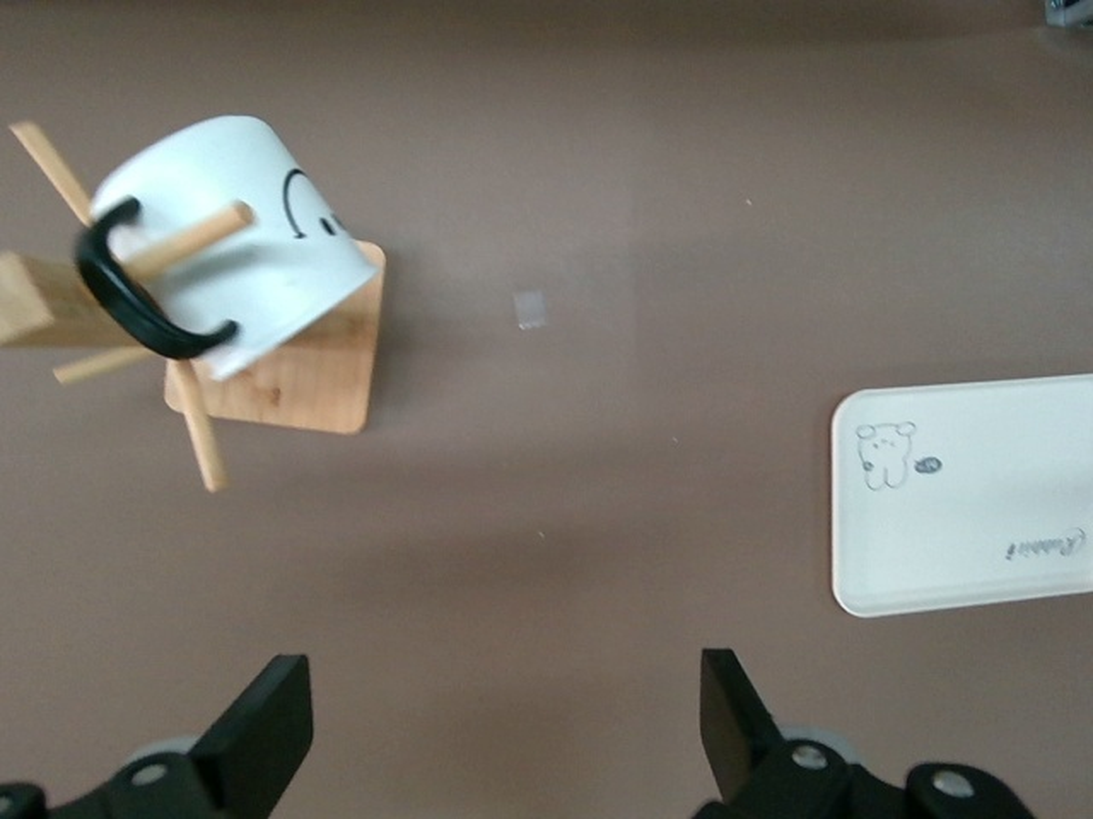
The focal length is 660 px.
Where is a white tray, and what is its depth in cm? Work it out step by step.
Location: (962, 482)
Endpoints: (956, 386), (970, 604)
Size in pixels = sqrt((970 - 956)**2 + (604 - 386)**2) = 218 px
True size ~ 21.8 cm
Depth = focal length * true size / size in pixels = 660 * 21.8 / 218 = 66.0 cm
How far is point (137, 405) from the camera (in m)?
0.54
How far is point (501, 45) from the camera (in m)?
0.55
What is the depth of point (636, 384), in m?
0.59
